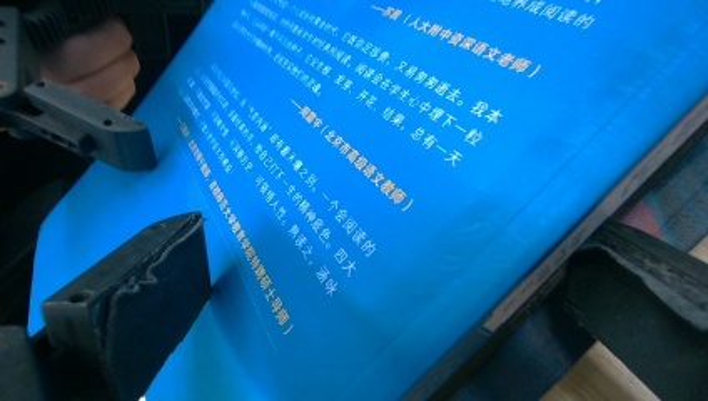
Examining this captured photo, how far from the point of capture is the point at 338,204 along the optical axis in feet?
0.269

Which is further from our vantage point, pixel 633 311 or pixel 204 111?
pixel 204 111

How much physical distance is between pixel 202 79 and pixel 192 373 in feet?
0.415

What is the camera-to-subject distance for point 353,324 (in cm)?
6.9

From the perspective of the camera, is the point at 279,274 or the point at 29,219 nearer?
the point at 279,274

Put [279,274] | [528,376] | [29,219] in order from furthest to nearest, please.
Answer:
1. [29,219]
2. [528,376]
3. [279,274]

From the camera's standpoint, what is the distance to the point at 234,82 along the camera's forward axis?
5.61 inches

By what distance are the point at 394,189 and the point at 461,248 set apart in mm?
19

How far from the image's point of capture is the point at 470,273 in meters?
0.062

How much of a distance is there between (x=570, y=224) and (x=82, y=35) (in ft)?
0.685

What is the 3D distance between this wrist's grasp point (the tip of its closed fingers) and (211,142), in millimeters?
69

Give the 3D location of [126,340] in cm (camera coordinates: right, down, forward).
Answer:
(-3.8, 2.4, 6.1)

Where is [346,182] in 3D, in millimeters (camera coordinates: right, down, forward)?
(-1, -4, 83)

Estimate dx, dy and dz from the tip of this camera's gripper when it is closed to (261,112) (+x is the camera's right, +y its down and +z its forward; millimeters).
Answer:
(-39, -35, 6)

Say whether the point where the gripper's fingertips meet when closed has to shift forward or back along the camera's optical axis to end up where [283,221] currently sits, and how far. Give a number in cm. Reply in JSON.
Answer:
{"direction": "back", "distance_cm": 2.2}

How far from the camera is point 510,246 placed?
0.061 metres

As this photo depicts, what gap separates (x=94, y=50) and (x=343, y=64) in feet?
0.470

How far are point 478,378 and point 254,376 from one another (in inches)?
2.88

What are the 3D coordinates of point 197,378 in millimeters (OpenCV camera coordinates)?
(-37, 42, 85)

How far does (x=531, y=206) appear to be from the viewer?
0.062m

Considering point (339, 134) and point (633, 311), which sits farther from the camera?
point (339, 134)

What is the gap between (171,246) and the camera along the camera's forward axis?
73 millimetres

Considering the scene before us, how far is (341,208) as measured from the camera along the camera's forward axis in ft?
0.266

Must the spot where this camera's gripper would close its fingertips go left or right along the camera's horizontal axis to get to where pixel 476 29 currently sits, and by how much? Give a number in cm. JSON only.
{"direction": "right", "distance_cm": 1.9}

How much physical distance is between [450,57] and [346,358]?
0.068 meters

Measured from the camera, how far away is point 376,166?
0.263 ft

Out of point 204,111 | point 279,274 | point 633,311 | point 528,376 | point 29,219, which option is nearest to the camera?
point 633,311
